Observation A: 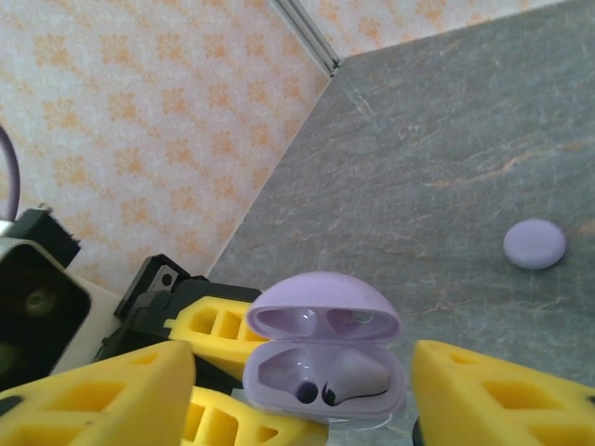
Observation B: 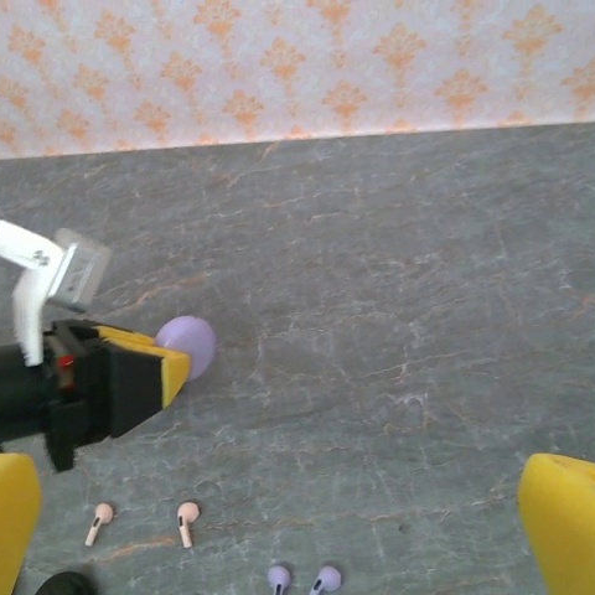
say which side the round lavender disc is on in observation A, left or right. Right
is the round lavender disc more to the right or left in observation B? Left
